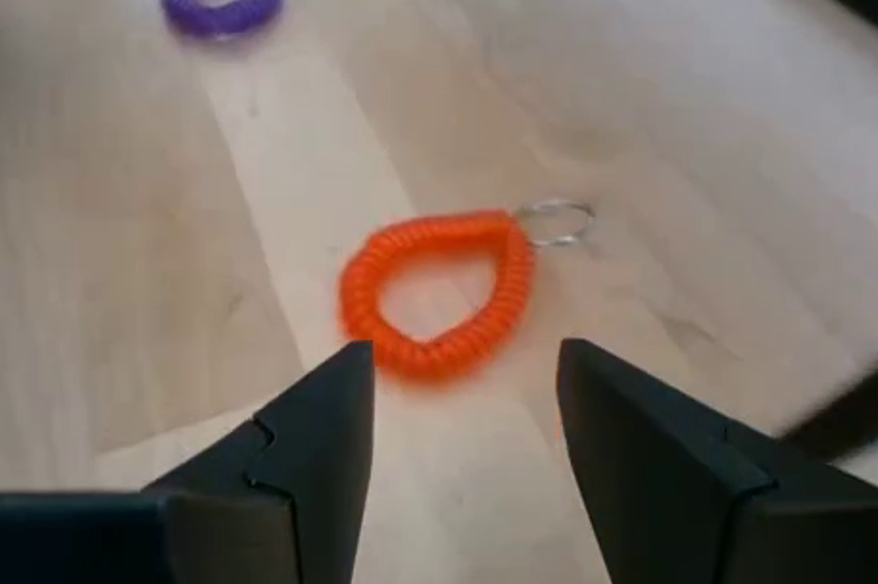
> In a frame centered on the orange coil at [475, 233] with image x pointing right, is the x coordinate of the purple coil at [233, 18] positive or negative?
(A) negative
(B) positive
(A)
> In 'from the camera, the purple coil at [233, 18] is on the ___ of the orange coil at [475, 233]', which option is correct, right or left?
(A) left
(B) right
(A)
